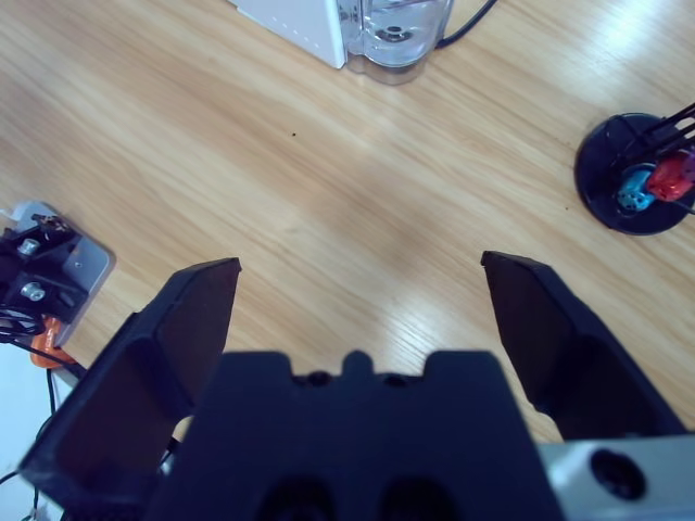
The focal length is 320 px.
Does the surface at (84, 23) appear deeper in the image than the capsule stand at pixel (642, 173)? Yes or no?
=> Yes
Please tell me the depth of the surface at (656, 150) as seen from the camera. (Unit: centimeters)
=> 24 cm
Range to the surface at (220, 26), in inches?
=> 12 in
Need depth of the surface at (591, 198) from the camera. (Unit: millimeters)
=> 283 mm
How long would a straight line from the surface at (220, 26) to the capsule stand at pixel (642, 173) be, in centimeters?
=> 40 cm
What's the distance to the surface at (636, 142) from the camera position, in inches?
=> 11 in
